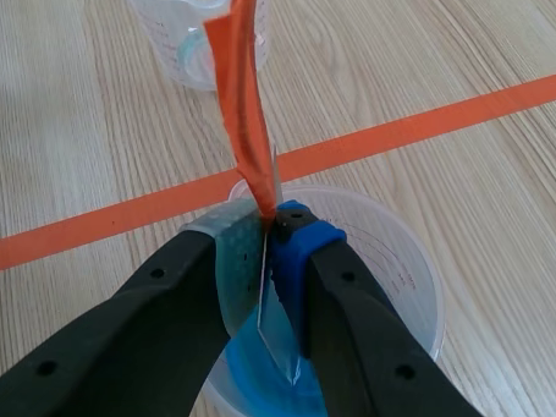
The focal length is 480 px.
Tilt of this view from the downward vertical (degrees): 27
